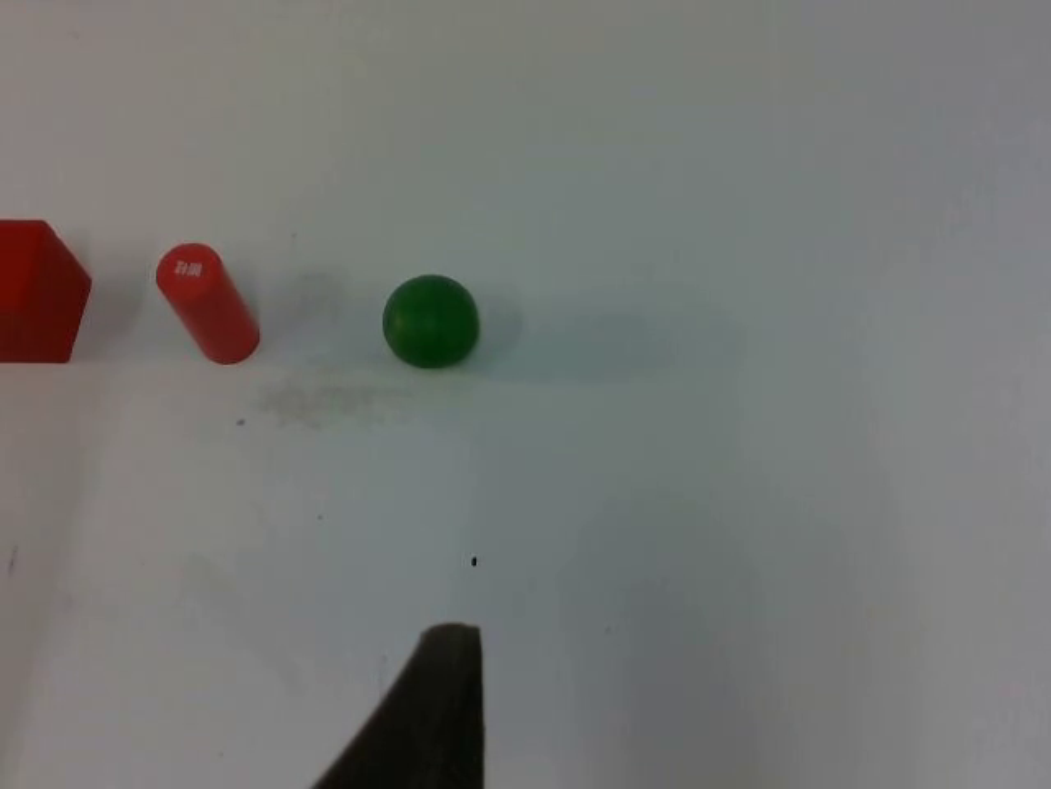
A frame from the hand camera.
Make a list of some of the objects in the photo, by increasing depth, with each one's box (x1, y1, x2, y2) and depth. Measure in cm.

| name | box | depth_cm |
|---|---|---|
| red cylinder | [156, 243, 259, 365] | 43.7 |
| green ball | [383, 275, 480, 368] | 45.1 |
| red cube | [0, 220, 92, 363] | 47.0 |

